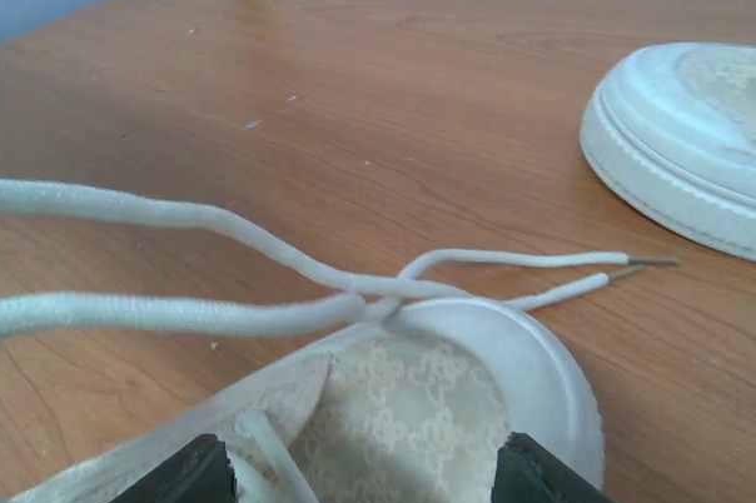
### For someone behind the camera facing the same way, is the ribbed sole on their left-hand side?
a. no
b. yes
a. no

### After turning this image 90 degrees to the left, is the ribbed sole in the bottom or top half?
a. top
b. bottom
a. top

